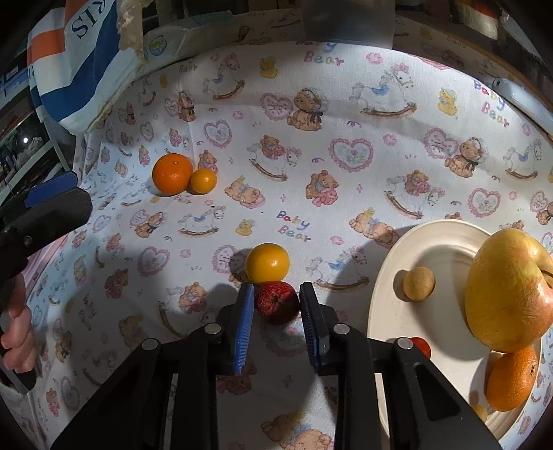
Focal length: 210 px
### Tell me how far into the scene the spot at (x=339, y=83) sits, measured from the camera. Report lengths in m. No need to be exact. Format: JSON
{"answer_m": 0.12}

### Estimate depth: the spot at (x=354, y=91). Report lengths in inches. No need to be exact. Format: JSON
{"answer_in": 5}

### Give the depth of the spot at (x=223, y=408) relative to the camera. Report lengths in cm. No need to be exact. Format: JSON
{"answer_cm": 9}

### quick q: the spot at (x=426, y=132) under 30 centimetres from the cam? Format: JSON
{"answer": true}

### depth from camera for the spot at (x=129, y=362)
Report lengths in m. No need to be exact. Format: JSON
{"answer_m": 0.05}

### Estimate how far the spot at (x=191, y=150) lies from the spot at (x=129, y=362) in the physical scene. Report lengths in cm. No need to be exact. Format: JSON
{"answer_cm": 23}

